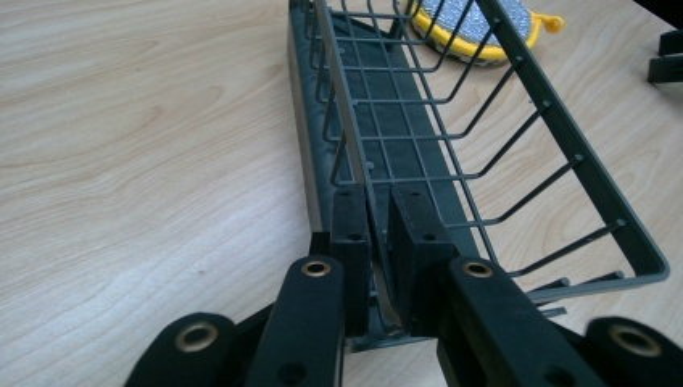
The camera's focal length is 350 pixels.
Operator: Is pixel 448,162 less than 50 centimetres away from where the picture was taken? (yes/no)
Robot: Yes
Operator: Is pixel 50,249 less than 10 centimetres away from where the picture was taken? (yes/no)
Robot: No
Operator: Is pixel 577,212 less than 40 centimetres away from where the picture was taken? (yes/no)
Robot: Yes
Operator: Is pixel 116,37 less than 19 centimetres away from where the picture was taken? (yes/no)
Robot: No
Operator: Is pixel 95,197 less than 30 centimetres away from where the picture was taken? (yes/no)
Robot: Yes
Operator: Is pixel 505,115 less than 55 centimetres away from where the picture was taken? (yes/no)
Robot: Yes
